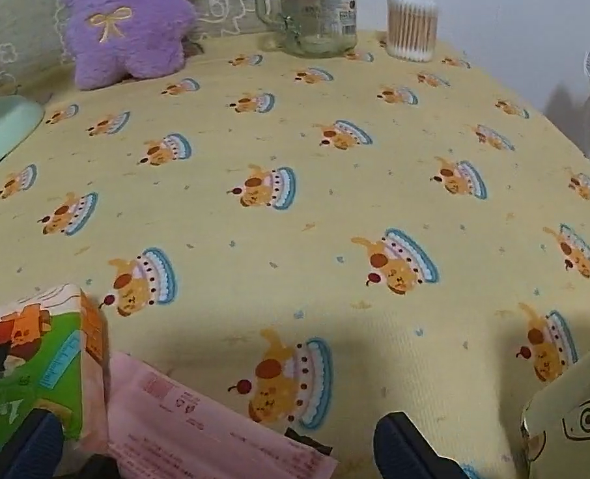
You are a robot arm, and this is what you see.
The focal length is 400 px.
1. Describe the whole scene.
A table is covered with a pale yellow cloth printed with cartoon animals. A purple plush, a clear glass container and a container of cotton swabs stand toward the back. A pink packet and a colorful package lie near the front, between and beside the dark gripper tips.
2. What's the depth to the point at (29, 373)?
109 millimeters
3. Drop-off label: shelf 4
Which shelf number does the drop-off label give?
The label gives shelf 4.
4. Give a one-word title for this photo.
Tabletop
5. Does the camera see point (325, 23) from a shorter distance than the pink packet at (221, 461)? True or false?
False
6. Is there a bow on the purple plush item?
Yes, there is a yellowish bow on it.
